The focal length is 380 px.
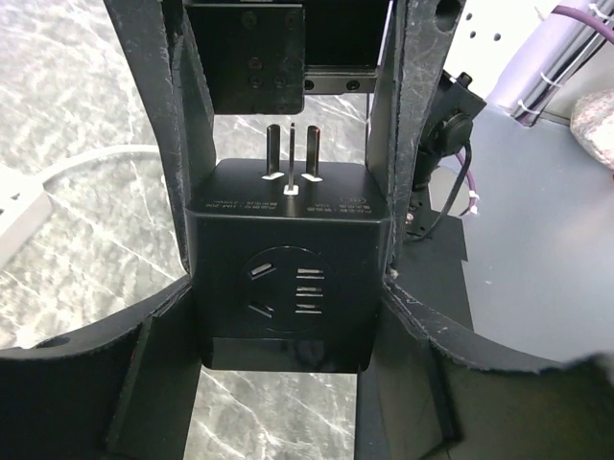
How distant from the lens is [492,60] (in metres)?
0.341

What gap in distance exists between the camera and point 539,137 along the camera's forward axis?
2.156ft

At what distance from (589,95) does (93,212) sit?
32.31 inches

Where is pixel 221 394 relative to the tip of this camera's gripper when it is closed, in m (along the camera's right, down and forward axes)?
(-0.059, 0.106, 0.136)

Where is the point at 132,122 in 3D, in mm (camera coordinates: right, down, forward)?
(-205, -131, 442)

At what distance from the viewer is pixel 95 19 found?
1.833 ft

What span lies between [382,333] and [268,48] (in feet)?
0.356

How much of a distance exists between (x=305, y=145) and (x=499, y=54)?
0.239m

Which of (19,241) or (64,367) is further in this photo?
(19,241)

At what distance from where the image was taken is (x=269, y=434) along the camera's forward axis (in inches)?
10.85

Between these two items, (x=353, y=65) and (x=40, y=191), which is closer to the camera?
(x=353, y=65)

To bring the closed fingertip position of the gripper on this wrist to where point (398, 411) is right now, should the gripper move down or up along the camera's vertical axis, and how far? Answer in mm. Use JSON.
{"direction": "down", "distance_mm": 32}

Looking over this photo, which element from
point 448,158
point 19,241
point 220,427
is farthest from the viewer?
point 448,158

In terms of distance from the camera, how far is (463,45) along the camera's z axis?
344 mm

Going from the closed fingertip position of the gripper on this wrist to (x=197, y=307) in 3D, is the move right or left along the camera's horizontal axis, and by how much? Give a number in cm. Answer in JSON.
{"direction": "left", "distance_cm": 2.8}

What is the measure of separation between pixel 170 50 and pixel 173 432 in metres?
0.107

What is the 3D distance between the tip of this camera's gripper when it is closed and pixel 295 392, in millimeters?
186

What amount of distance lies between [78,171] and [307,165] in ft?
1.124

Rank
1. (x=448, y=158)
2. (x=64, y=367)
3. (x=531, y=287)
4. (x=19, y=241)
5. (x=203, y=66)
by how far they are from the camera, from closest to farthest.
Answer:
1. (x=64, y=367)
2. (x=203, y=66)
3. (x=19, y=241)
4. (x=531, y=287)
5. (x=448, y=158)

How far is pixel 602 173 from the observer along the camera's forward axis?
63.1 cm

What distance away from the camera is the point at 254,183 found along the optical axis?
123 millimetres

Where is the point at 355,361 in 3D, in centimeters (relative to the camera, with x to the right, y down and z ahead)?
(1.6, 4.3, 12.4)

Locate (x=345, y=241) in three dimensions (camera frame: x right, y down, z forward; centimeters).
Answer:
(1.1, 0.2, 10.6)

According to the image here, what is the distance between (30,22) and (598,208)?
86.3 centimetres

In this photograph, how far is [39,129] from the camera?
0.402m

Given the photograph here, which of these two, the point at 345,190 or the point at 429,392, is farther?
the point at 345,190

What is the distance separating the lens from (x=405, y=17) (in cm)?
10.3
